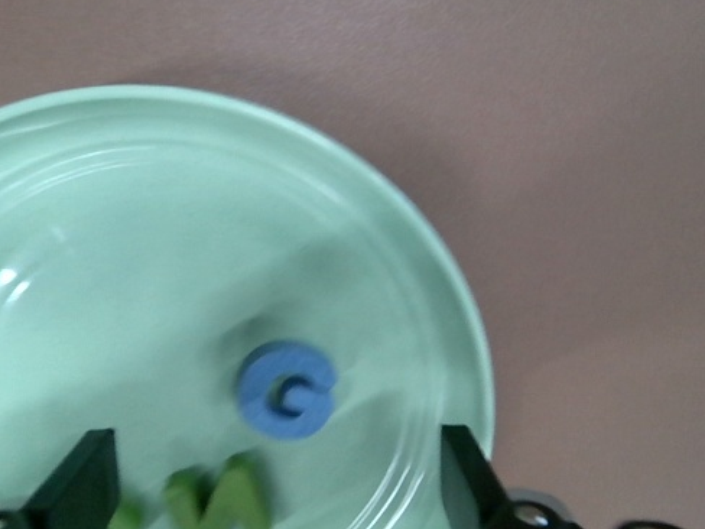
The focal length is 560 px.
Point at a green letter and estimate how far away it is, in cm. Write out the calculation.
Pixel: (204, 521)
Edge pixels: (173, 519), (262, 494)
Size in pixels = √((262 - 173)² + (519 - 494)²) = 92 px
Actual size ≈ 3.1 cm
Distance = focal length × actual size / size in pixels = 560 × 3.1 / 92 = 18.9 cm
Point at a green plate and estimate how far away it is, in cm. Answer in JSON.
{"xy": [72, 266], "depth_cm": 16.8}
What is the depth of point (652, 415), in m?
0.196
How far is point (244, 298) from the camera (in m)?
0.174
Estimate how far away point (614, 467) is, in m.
0.200
